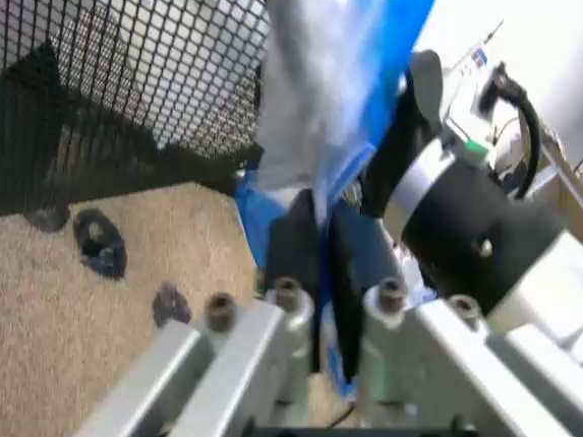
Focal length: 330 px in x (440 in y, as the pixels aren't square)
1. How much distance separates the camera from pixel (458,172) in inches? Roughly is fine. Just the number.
7
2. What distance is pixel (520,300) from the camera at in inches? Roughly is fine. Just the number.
6
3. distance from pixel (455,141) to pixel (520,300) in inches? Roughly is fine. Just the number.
3
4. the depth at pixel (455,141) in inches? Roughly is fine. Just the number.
7
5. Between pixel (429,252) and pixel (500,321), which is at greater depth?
pixel (429,252)
